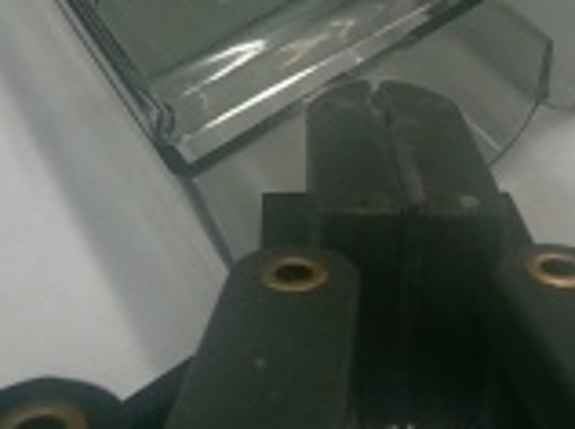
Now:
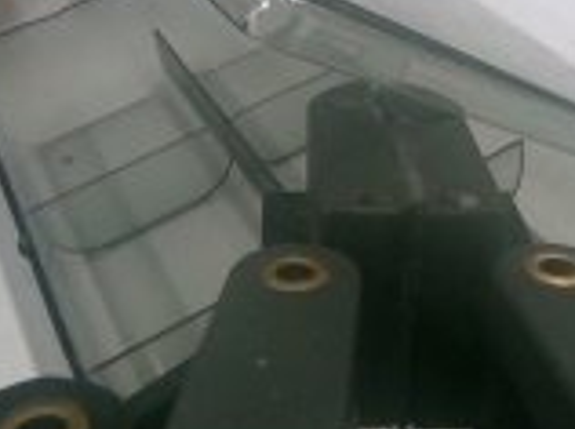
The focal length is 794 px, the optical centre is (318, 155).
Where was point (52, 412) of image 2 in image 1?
on the gripper
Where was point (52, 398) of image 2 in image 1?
on the gripper
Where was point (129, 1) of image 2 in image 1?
out of view
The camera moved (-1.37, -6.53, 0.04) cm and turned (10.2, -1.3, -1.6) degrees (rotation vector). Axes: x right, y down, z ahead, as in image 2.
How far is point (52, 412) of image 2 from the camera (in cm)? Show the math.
In image 1: it moves with the camera, so can't triangulate
Depth by eye ≈ 6.1 cm
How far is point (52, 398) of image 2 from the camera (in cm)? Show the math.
In image 1: it moves with the camera, so can't triangulate
Depth by eye ≈ 6.2 cm
